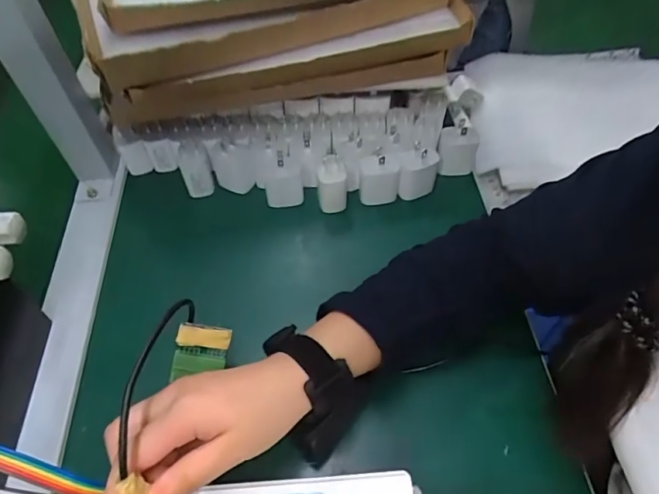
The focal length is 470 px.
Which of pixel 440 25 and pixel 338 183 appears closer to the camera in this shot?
pixel 338 183

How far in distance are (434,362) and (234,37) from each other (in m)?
0.342

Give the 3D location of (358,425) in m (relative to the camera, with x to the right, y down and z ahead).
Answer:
(0.023, 0.145, 0.382)

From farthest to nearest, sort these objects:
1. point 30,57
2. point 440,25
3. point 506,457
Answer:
point 440,25 → point 30,57 → point 506,457

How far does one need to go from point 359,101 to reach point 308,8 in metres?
0.111

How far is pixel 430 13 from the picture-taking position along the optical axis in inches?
20.05

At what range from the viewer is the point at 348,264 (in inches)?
20.82

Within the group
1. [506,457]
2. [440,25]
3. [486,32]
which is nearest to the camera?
[506,457]

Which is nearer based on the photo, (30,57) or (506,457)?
(506,457)

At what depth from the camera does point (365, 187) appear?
0.485m

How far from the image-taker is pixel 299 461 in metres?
0.371

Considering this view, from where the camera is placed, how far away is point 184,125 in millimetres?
517

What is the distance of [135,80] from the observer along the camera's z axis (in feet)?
1.390

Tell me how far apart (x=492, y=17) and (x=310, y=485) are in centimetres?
89.0

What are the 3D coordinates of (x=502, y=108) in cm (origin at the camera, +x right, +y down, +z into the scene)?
(28.7, -22.8, 78.1)

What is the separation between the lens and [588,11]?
1.075 metres

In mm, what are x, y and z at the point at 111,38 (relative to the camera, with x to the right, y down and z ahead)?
(-210, -201, 451)

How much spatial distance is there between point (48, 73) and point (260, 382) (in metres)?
0.346

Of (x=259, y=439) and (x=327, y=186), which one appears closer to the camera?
(x=259, y=439)

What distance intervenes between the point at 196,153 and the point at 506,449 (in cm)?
39.3

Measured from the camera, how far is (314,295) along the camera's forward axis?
54.8cm

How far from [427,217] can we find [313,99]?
0.180 m

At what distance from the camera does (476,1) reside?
0.820 m
